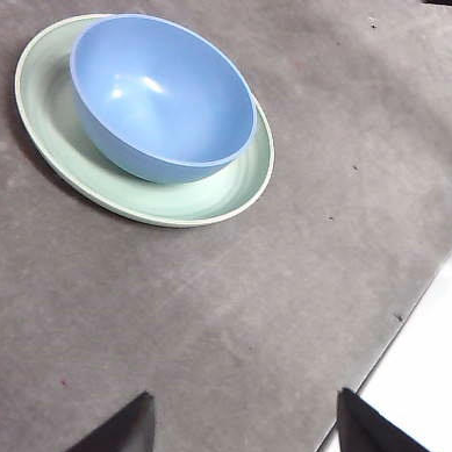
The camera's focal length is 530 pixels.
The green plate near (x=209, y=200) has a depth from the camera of 41.7 cm.
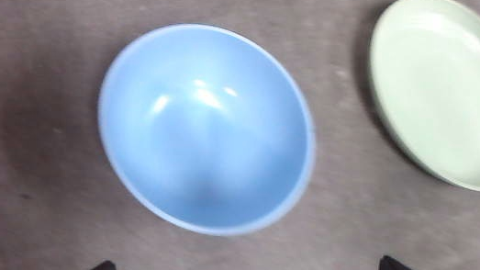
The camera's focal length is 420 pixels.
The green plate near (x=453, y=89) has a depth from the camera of 42.4 cm.
